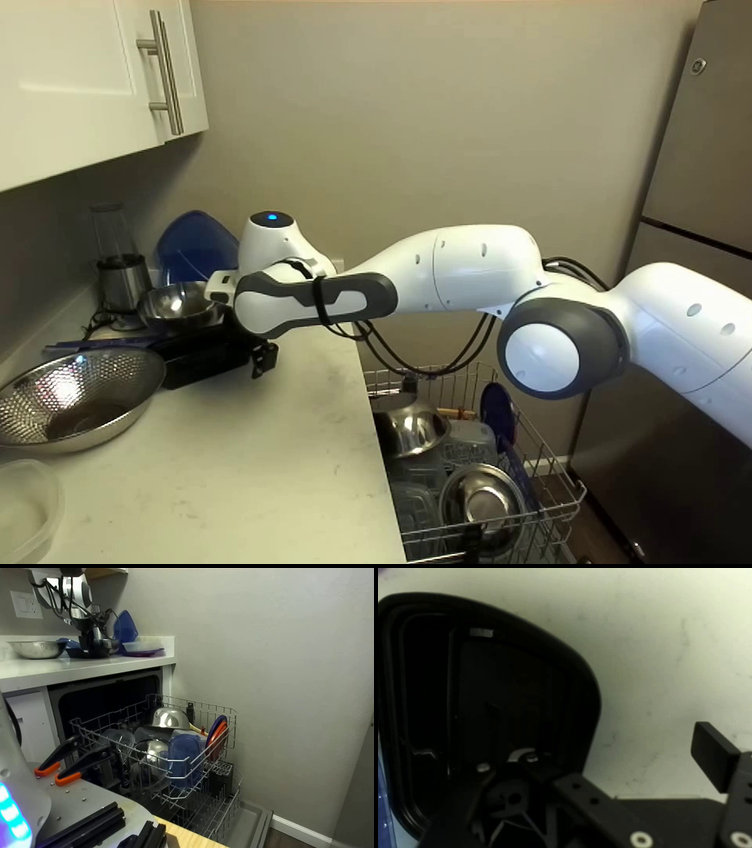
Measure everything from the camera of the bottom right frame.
Work out how much farther the black lunch box near [508, 685] lies from the camera than pixel [628, 624] does. (in m)

0.043 m.

Work out how much farther pixel [519, 685] lies from the camera than pixel [441, 615] does. (in m)

0.028 m.

Work out how much farther pixel [660, 793] lies from the camera than pixel [656, 672] does. (in m)

0.032 m.

Estimate depth: pixel [664, 735]. (in m)

0.190 m.

Range to the countertop near [672, 685]? (in m)

0.176 m.

